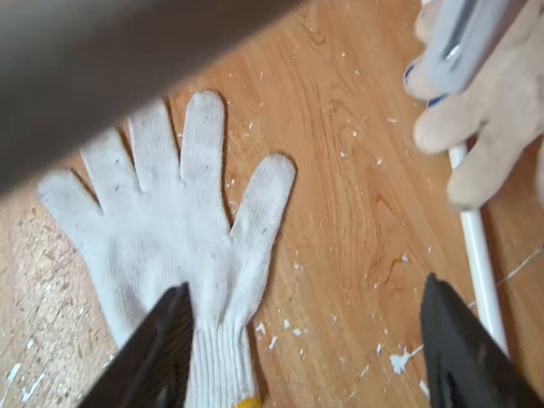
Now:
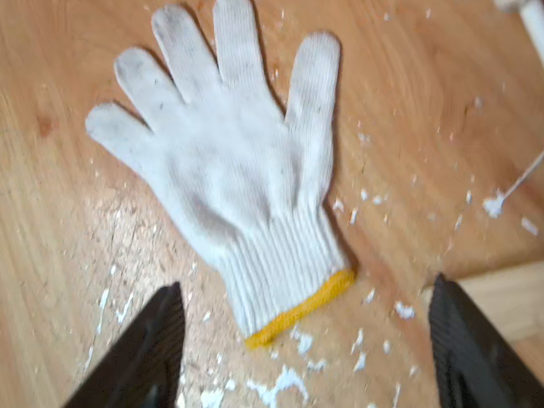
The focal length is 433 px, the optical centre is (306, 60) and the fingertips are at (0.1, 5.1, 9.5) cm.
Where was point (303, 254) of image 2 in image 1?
[219, 373]
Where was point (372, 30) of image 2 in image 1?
[327, 164]
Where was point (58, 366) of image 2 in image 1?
out of view
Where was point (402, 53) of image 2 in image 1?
[349, 193]
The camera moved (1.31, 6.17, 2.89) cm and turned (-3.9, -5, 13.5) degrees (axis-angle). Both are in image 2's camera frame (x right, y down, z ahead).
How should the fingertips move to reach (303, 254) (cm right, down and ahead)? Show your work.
In image 1: (219, 373)
Lens distortion: small, but non-square pixels can throw off triangulation
Estimated depth ~ 25.6 cm
Right of the camera ~ -0.2 cm
Down from the camera ~ 10.7 cm
From the fingertips = (right, down, depth) - fingertips = (-0.2, 10.7, 25.6) - (0.1, 5.1, 9.5) = (-0.3, 5.6, 16.1) cm
Would the fingertips close on that exact spot? no
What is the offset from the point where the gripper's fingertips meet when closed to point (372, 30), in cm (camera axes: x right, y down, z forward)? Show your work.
In image 1: (327, 164)
Lens distortion: small, but non-square pixels can throw off triangulation
Estimated depth ~ 30.0 cm
Right of the camera ~ 4.6 cm
Down from the camera ~ -1.9 cm
From the fingertips = (right, down, depth) - fingertips = (4.6, -1.9, 30.0) - (0.1, 5.1, 9.5) = (4.5, -7.0, 20.5) cm
Would the fingertips close on that exact spot? no
